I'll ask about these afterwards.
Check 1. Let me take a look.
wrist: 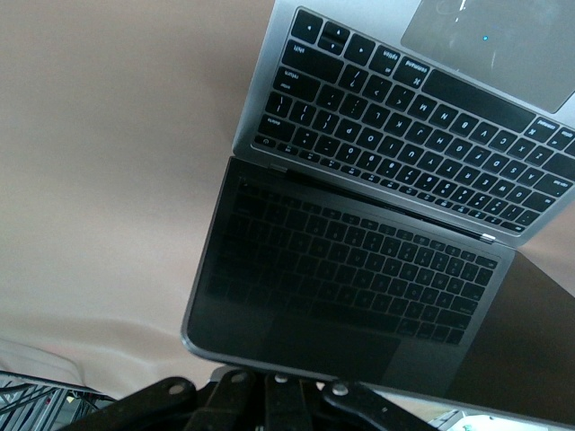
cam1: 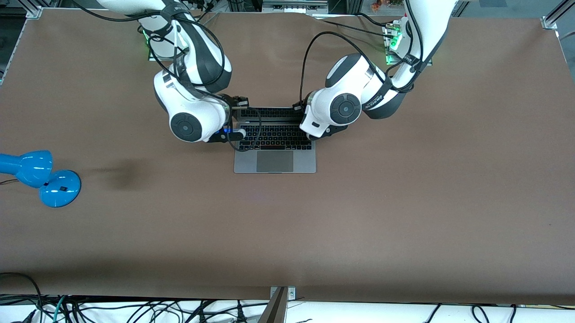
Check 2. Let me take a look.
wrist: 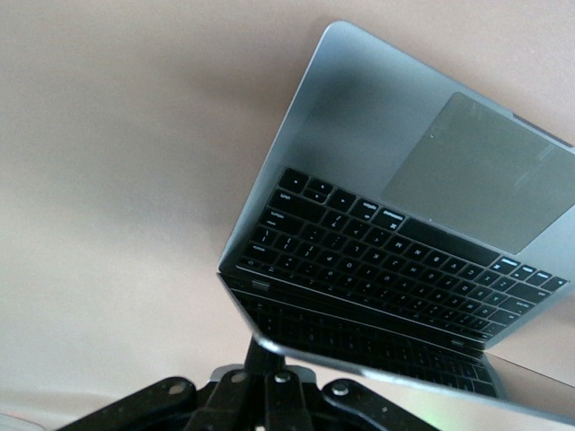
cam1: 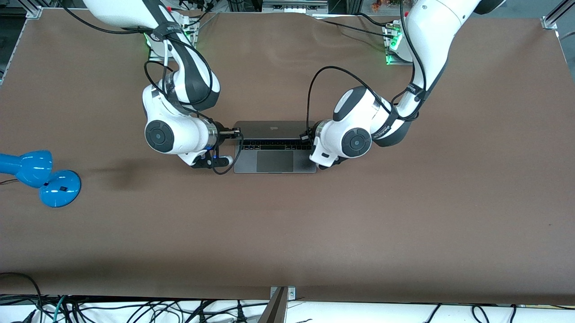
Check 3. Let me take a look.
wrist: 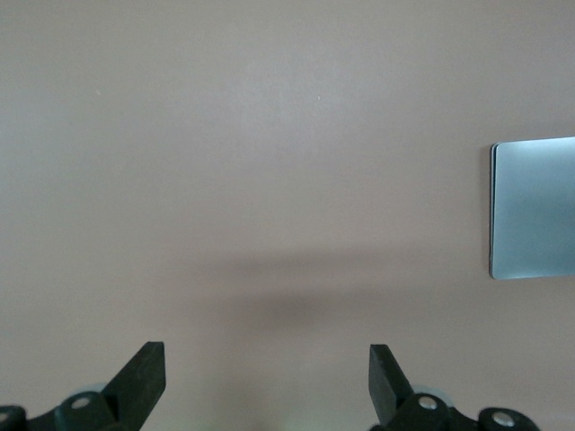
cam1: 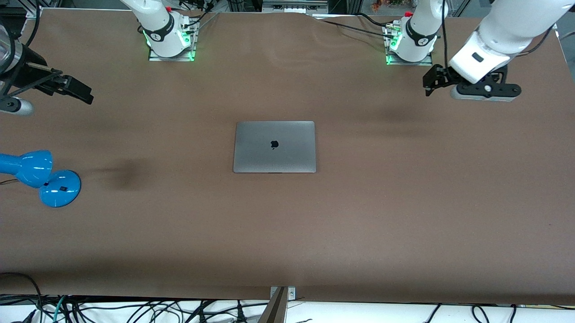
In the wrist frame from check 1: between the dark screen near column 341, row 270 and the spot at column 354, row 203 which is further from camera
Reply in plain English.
Between the dark screen near column 341, row 270 and the spot at column 354, row 203, the greater distance from the camera belongs to the spot at column 354, row 203.
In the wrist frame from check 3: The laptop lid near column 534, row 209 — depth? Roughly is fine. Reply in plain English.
Seen from the camera, the laptop lid near column 534, row 209 lies at a depth of 520 mm.
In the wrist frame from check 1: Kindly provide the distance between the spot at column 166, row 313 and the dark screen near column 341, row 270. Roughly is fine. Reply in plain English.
Between the spot at column 166, row 313 and the dark screen near column 341, row 270, the distance is 307 mm.
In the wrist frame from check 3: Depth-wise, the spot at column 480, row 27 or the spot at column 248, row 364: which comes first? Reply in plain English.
Between the spot at column 480, row 27 and the spot at column 248, row 364, the one more in the foreground is the spot at column 480, row 27.
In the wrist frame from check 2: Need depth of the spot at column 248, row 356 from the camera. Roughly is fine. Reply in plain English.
The range from the camera to the spot at column 248, row 356 is 136 mm.
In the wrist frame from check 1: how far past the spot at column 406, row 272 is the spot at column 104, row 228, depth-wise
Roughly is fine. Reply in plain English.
Relative to the camera, the spot at column 104, row 228 is deeper than the spot at column 406, row 272 by 114 mm.
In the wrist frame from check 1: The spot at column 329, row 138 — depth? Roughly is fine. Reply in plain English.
The distance from the camera to the spot at column 329, row 138 is 274 mm.
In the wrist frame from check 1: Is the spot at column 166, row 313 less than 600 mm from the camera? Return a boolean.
true
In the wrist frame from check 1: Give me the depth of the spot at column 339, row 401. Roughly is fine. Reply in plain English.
The spot at column 339, row 401 has a depth from the camera of 104 mm.
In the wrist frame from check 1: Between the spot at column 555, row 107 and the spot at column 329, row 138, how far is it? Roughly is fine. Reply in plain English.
The 3D distance between the spot at column 329, row 138 and the spot at column 555, row 107 comes to 169 mm.
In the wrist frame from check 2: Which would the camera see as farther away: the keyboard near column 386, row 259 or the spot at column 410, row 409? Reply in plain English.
Between the keyboard near column 386, row 259 and the spot at column 410, row 409, the greater distance from the camera belongs to the spot at column 410, row 409.
